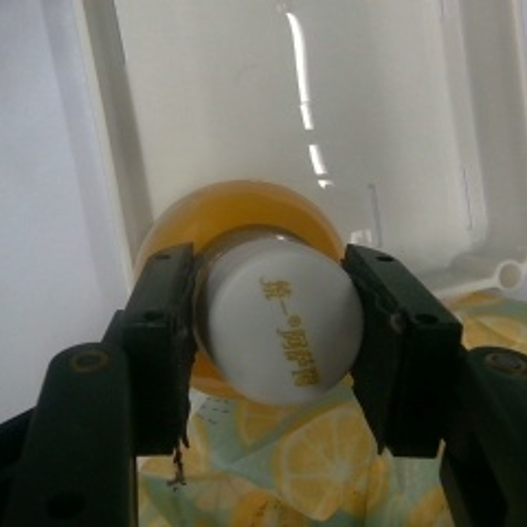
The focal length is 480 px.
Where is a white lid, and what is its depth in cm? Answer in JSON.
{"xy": [284, 321], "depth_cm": 8.9}
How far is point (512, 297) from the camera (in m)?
0.276
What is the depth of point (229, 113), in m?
0.246
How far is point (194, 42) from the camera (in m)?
0.241
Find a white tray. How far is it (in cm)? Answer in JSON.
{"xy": [420, 181], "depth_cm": 26.1}
